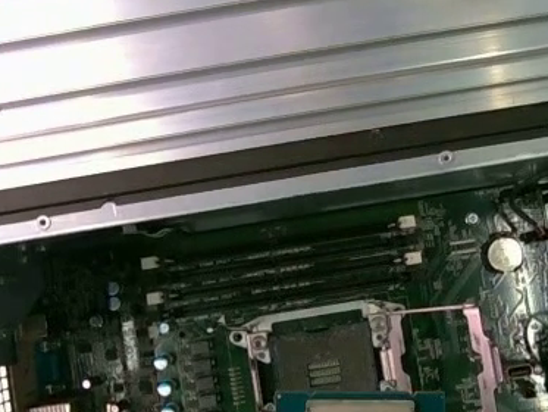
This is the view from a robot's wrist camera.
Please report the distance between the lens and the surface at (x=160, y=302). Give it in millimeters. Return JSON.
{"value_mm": 335}
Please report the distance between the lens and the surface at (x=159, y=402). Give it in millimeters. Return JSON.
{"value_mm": 339}
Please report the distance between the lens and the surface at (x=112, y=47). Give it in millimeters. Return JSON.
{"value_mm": 389}
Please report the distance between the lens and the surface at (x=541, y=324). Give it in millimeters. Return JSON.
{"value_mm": 321}
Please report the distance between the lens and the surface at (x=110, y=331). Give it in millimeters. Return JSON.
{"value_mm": 347}
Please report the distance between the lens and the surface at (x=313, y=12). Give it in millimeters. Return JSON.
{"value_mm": 380}
